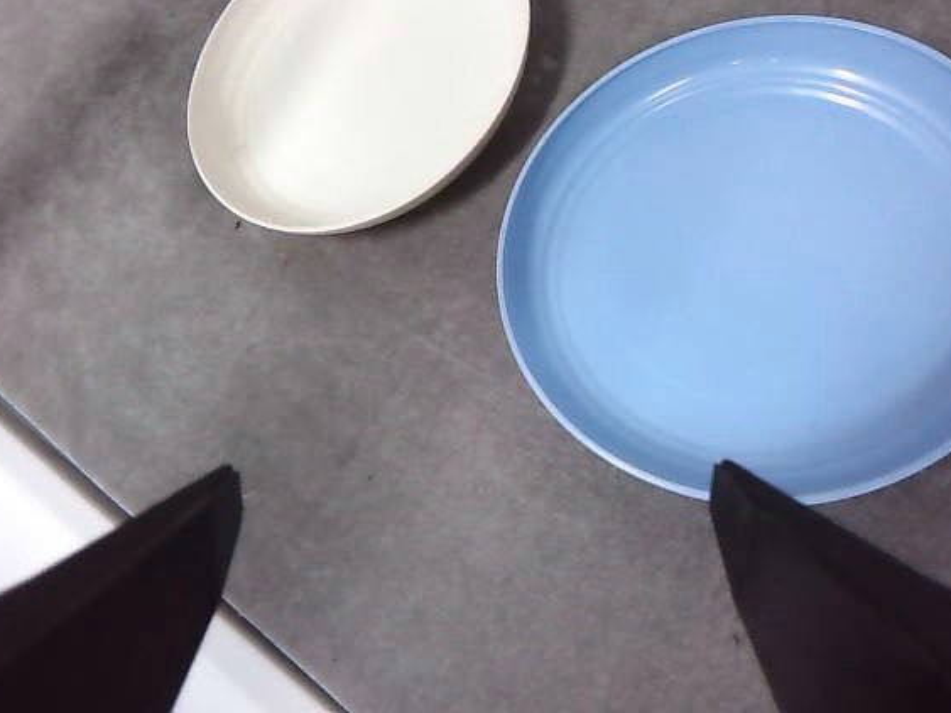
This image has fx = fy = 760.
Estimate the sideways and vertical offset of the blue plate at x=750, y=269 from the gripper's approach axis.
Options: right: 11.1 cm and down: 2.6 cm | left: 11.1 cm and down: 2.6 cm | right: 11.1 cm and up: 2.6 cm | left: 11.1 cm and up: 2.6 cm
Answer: right: 11.1 cm and down: 2.6 cm
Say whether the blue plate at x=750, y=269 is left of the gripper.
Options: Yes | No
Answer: No
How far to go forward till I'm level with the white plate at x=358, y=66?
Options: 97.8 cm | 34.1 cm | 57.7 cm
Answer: 34.1 cm
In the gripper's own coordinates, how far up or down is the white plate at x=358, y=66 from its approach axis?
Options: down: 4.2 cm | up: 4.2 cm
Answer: up: 4.2 cm
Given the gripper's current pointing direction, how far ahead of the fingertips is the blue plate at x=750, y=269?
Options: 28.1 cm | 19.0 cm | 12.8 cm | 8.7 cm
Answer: 19.0 cm
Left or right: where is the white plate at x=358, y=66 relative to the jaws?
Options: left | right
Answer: left
